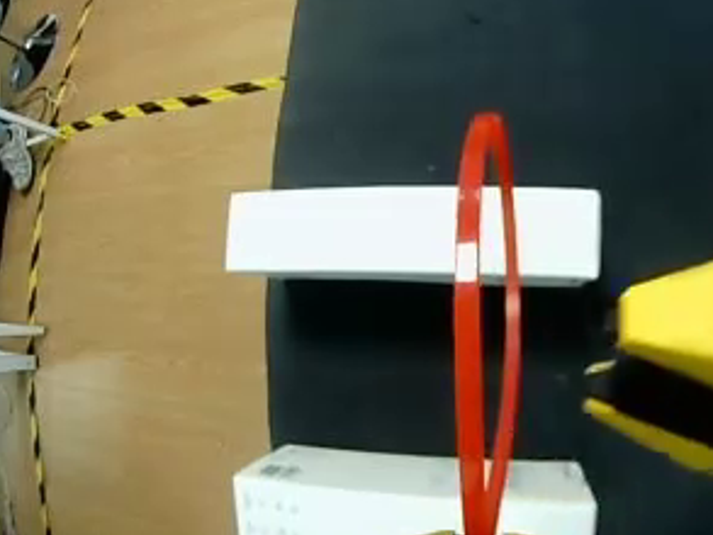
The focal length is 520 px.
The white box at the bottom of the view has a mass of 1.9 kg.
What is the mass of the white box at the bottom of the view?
1.9 kg
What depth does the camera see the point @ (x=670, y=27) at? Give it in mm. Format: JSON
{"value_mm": 415}
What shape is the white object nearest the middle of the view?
It is a long rectangular block.
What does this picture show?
A robot's-eye view of two white box-like objects on a dark surface, with a thin red ring, yellow and black parts at the right, and a wood-look floor marked with striped tape.
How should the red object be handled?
Grip its thin band gently so it doesn't bend.
